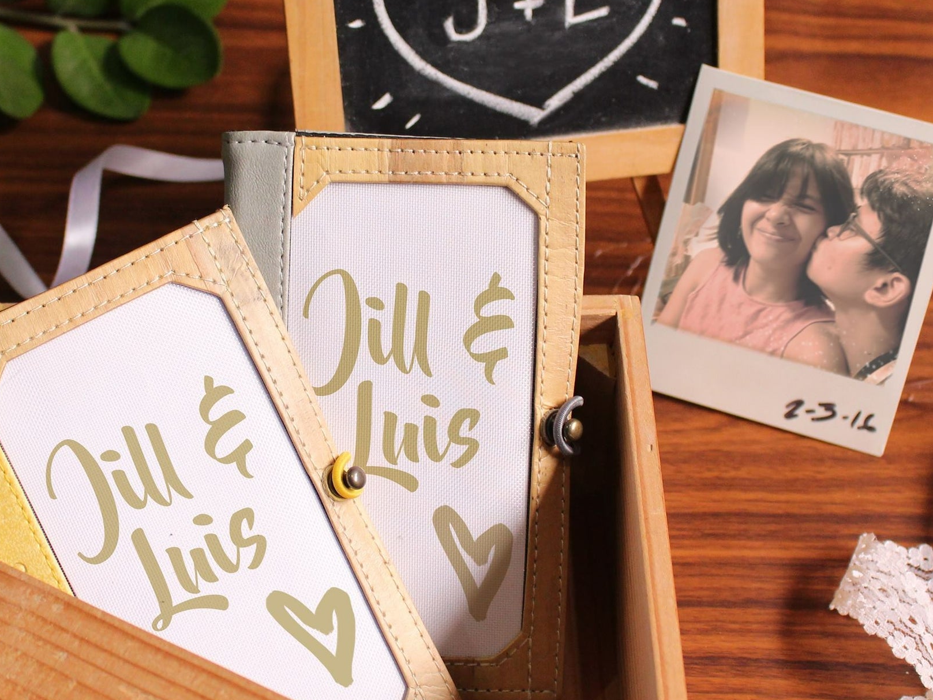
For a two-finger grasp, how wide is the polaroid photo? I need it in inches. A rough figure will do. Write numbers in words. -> Four inches
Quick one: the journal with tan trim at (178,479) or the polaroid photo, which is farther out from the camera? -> The polaroid photo
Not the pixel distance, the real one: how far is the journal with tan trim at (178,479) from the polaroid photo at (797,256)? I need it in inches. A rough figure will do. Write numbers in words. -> Nine inches
